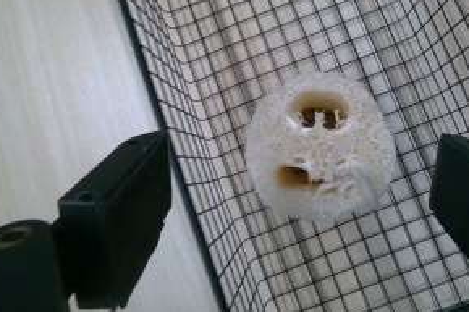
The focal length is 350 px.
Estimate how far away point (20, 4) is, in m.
0.247
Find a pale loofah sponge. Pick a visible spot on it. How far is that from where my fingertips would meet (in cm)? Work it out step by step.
Where the fingertips would meet: pixel (294, 144), depth ≈ 11.2 cm
Pale loofah sponge: pixel (321, 147), depth ≈ 14.1 cm
Forward = object depth - fingertip depth = 14.1 - 11.2 = 2.9 cm
Right of the fingertips ≈ 1.3 cm
Down from the fingertips ≈ 0.3 cm
Distance = √(forward² + right² + down²) = √(2.9² + 1.3² + 0.3²) = 3.2 cm
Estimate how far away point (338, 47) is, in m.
0.227
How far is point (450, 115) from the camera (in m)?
0.215
